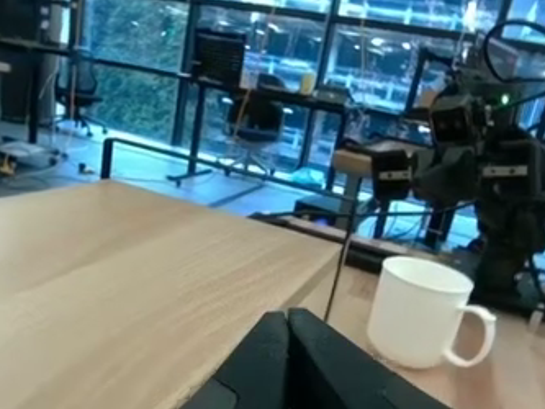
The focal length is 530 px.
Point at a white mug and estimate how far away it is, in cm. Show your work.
Position in the image: (423, 292)
Edges: (421, 367), (447, 267)
Size in pixels = √((447 - 421)² + (367 - 267)²) = 103 px
Physical size ≈ 10.4 cm
Depth = focal length · physical size / size in pixels = 530 · 10.4 / 103 = 53.5 cm
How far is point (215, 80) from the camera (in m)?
3.723
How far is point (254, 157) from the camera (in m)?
4.301
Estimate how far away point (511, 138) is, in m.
0.619
